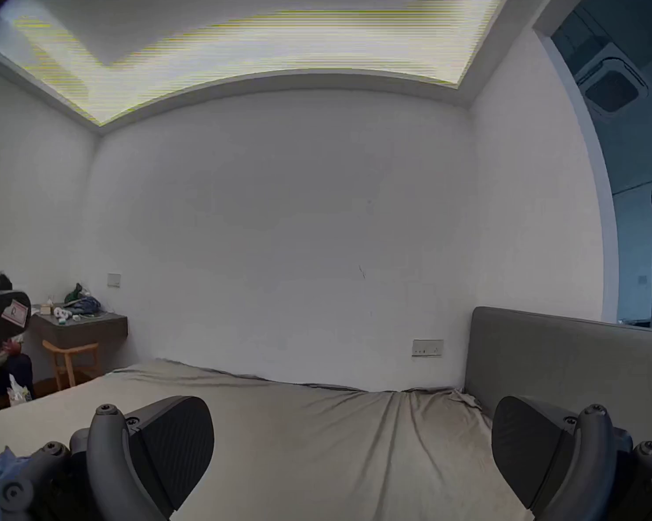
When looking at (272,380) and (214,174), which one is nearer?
(272,380)

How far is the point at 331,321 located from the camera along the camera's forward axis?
51.49 inches

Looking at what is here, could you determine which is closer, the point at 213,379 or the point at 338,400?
the point at 338,400

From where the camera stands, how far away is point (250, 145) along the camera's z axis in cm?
146.6

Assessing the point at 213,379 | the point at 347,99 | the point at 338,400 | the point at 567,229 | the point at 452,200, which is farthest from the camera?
the point at 347,99

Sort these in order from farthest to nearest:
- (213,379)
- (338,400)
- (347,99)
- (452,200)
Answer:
1. (347,99)
2. (452,200)
3. (213,379)
4. (338,400)

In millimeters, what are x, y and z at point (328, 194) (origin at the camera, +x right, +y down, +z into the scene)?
(12, -373, 1380)

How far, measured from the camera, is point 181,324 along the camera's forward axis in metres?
1.391

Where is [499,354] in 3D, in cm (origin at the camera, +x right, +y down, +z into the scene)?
(75.7, 40.2, 86.1)

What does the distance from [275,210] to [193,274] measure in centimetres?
63.5

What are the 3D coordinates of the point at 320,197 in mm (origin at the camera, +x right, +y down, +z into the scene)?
(-37, -353, 1383)

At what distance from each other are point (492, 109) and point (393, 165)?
28.30 inches

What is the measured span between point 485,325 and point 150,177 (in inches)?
93.13

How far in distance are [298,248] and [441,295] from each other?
0.827 m

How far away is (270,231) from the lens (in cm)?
139.0

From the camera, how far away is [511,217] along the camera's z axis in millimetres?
971

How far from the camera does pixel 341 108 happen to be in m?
1.435

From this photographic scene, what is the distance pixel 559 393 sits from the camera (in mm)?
454

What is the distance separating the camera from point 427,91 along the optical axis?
1.332 m

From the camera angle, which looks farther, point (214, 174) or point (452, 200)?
point (214, 174)

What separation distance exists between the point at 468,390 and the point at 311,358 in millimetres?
896

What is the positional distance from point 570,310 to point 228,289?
1.610 m

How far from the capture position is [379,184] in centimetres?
136.0
